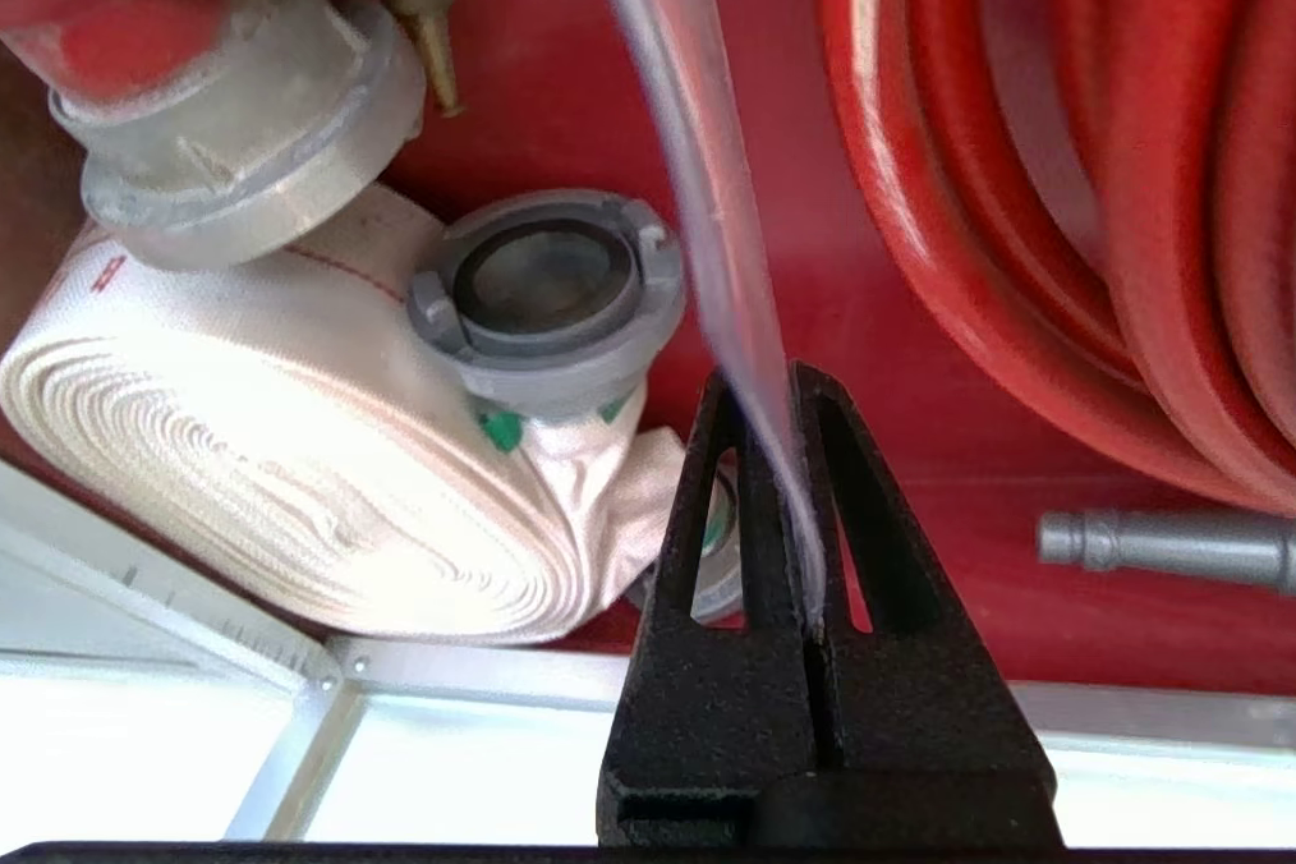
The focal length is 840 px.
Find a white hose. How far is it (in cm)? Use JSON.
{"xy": [231, 393], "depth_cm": 29.6}
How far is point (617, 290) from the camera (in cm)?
31.7
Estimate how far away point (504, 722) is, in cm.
46.1
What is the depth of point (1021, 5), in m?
0.208
